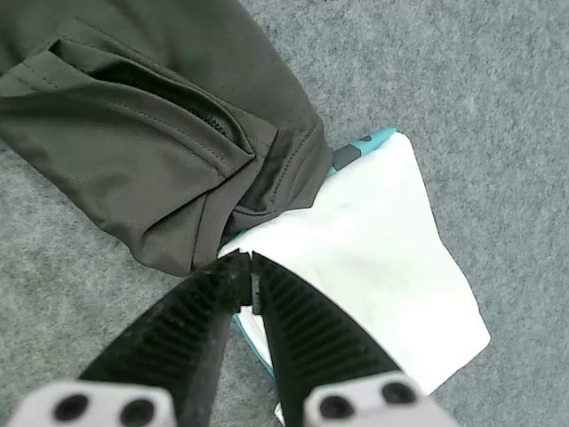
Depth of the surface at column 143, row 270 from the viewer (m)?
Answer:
Approximately 0.236 meters.
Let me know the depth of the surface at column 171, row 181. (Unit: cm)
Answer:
The surface at column 171, row 181 sits about 19.8 centimeters away.
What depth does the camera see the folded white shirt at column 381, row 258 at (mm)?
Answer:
It's about 239 millimeters away.
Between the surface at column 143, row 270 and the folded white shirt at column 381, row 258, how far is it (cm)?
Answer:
Roughly 14.0 centimeters.
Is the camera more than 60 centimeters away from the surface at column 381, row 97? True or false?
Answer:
false
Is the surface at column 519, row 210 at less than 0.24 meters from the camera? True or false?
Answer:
false
